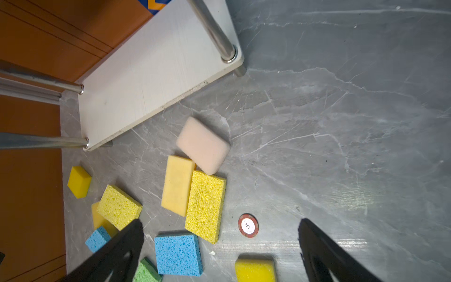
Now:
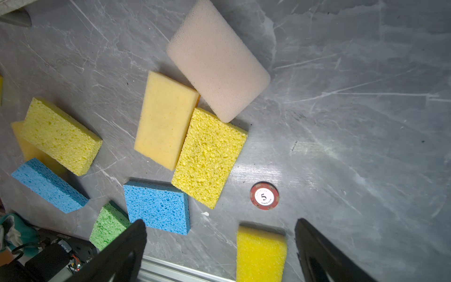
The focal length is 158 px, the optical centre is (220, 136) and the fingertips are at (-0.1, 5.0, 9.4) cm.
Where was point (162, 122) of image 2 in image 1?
[176, 183]
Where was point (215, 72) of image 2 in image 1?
[200, 148]
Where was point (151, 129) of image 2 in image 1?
[170, 189]
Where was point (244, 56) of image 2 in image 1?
[212, 137]
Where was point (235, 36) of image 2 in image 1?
[207, 128]
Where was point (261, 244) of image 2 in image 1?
[253, 269]
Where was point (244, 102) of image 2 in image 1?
[217, 160]
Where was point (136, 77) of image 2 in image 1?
[162, 160]
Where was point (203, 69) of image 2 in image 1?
[194, 148]
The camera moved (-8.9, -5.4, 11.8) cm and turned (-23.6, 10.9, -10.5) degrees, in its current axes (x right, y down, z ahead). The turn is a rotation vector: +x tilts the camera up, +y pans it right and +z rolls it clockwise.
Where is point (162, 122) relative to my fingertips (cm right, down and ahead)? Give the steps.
Match in image 1: (176, 183)
Lens distortion: small
With the camera's turn undone = (176, 183) rotated by (23.6, -10.9, 10.5) degrees = (140, 106)
Disparity in x = 140 - 162 = -22 px
Pixels from centre = 140 - 220 = -80 px
Depth = (focal length · move right - pixels from centre · move ahead) / disparity = (158 · (-8.9) - (-80) · 11.8) / (-22) = (-1406.2 - (-944)) / (-22) = -462.2 / (-22) = 21.0 cm
Right of the camera = (x - centre x) · depth / focal length = (162 - 220) · 21.0 / 158 = -7.7 cm
Down from the camera = (y - centre y) · depth / focal length = (122 - 136) · 21.0 / 158 = -1.9 cm
Offset = (right, down, depth) - fingertips = (-7.7, -1.9, 21.0) - (-0.1, 5.0, 9.4) = (-7.6, -6.9, 11.6) cm
Is that point where the fingertips would close? no
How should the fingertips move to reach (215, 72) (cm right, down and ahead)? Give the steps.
Match in image 1: (200, 148)
Lens distortion: small
With the camera's turn undone = (200, 148) rotated by (23.6, -10.9, 10.5) degrees = (170, 72)
Disparity in x = 170 - 215 = -45 px
Pixels from centre = 170 - 220 = -50 px
Depth = (focal length · move right - pixels from centre · move ahead) / disparity = (158 · (-8.9) - (-50) · 11.8) / (-45) = (-1406.2 - (-590)) / (-45) = -816.2 / (-45) = 18.1 cm
Right of the camera ≈ -0.5 cm
Down from the camera ≈ -6.9 cm
Offset = (right, down, depth) - fingertips = (-0.5, -6.9, 18.1) - (-0.1, 5.0, 9.4) = (-0.4, -11.9, 8.7) cm
Is that point where the fingertips would close? no
